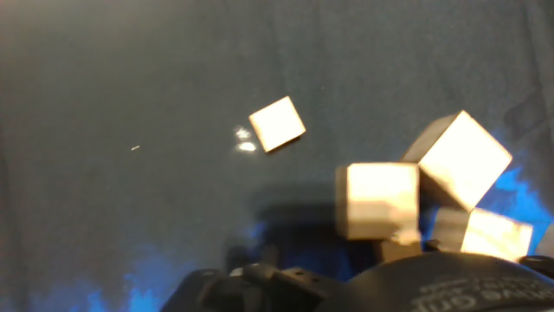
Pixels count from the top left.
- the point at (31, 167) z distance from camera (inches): 12.0
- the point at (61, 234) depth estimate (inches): 11.9
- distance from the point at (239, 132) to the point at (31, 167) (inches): 6.4
